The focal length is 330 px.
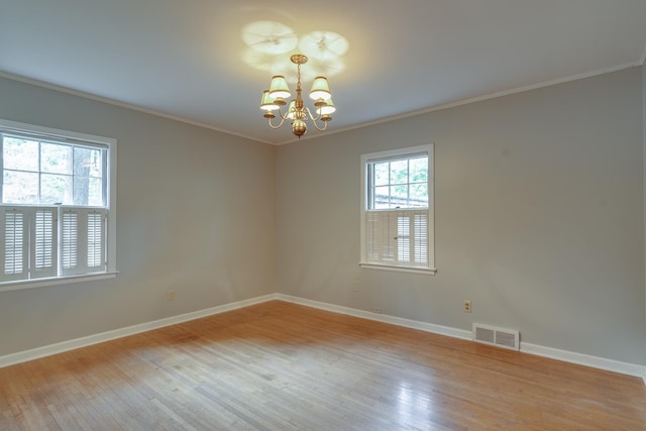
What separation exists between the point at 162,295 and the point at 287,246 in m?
2.01

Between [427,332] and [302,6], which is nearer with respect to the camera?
[302,6]

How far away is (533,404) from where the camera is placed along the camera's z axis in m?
2.38

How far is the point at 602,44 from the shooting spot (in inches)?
98.6

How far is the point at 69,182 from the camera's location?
343 centimetres

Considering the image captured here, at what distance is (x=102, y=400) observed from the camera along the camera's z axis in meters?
2.43

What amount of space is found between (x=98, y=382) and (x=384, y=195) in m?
3.53

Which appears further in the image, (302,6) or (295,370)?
(295,370)

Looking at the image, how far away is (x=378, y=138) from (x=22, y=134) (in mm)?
3790

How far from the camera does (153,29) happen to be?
7.59ft

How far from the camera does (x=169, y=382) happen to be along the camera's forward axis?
2709mm

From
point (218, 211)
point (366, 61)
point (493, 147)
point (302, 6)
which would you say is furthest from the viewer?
point (218, 211)

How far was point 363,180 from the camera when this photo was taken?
179 inches

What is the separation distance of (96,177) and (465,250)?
4.13m

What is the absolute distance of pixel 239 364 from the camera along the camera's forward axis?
9.93ft

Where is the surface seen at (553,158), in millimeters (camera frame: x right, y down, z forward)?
(2196, -538, 3174)

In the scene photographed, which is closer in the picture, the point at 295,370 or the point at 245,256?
the point at 295,370

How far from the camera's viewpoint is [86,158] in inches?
140

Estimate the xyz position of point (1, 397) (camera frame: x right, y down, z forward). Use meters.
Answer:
(-2.37, 1.34, 2.46)

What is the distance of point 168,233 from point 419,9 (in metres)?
3.65

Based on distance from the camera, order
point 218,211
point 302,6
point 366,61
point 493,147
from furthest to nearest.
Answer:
1. point 218,211
2. point 493,147
3. point 366,61
4. point 302,6

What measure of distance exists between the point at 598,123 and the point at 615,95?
253mm

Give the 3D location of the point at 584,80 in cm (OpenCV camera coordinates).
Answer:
(238, -123, 302)
